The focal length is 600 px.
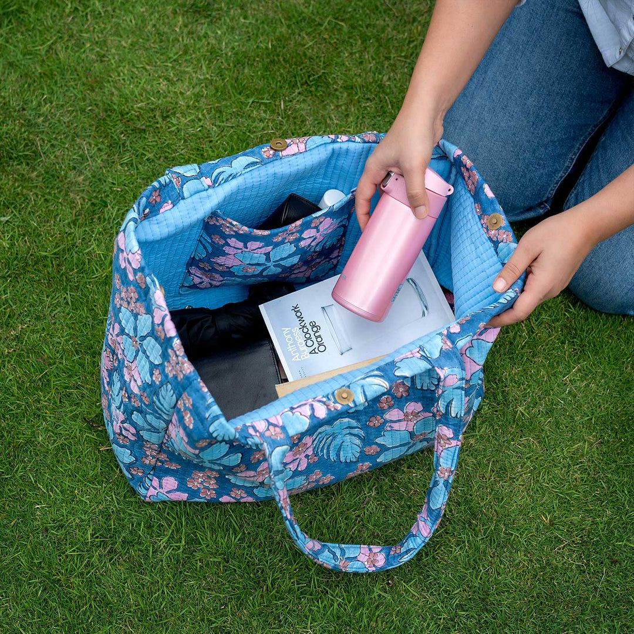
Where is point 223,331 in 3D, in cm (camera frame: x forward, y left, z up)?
(109, 17, -3)

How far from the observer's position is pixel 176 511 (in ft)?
3.80

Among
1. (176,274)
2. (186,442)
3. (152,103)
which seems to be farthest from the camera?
(152,103)

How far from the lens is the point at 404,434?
1014 millimetres

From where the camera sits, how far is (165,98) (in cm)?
143

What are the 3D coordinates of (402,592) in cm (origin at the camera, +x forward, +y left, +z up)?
(115, -16, -53)

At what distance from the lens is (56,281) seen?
4.24ft

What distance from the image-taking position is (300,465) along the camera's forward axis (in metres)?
0.97

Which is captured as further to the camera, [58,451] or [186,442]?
[58,451]

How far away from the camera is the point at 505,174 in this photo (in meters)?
1.30

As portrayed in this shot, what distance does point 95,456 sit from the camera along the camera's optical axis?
1188 millimetres

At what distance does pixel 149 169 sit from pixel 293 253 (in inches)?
19.9

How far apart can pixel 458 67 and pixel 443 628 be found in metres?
1.02

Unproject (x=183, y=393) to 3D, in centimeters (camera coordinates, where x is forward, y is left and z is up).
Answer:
(78, 18, -10)

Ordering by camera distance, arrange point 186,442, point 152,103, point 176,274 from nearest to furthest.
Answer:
1. point 186,442
2. point 176,274
3. point 152,103

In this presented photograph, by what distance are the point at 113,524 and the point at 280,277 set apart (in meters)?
0.58

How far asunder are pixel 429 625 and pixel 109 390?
75 centimetres

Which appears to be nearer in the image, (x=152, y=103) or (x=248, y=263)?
(x=248, y=263)

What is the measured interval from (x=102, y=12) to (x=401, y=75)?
756 mm

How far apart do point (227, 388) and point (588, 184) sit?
2.85ft

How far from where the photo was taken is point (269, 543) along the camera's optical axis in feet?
3.79

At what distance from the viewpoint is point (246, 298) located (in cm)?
121

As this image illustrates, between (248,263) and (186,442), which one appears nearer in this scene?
(186,442)
